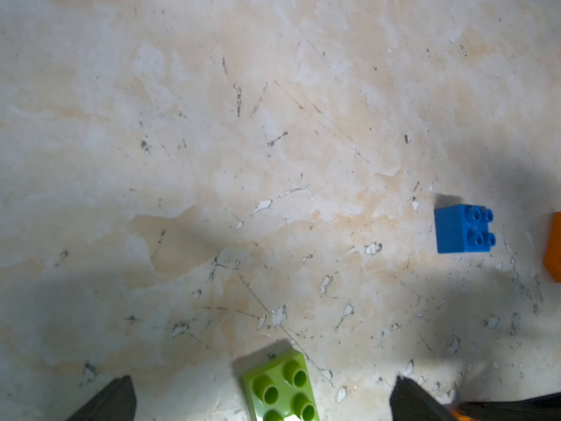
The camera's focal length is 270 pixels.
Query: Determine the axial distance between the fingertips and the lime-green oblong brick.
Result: 1.9 centimeters.
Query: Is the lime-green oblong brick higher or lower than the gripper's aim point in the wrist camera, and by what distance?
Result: Move 4.2 centimeters down.
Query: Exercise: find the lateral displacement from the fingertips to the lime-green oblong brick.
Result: Roughly 0.9 centimeters to the right.
